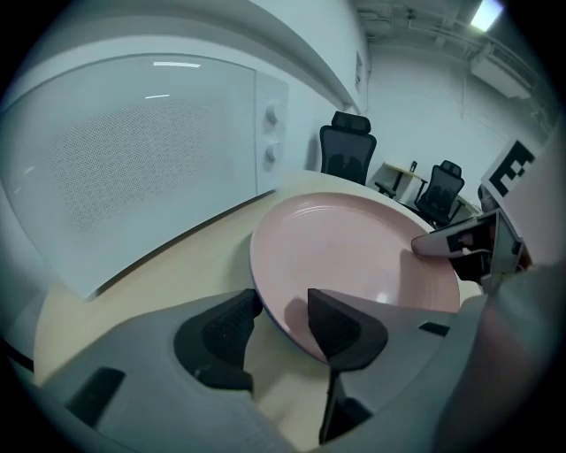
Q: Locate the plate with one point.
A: <354, 249>
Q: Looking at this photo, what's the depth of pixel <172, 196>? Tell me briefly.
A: 146 millimeters, roughly.
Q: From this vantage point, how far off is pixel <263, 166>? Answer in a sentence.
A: It's about 257 millimeters away.
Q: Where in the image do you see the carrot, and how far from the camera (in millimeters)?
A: I can't spot any carrot.
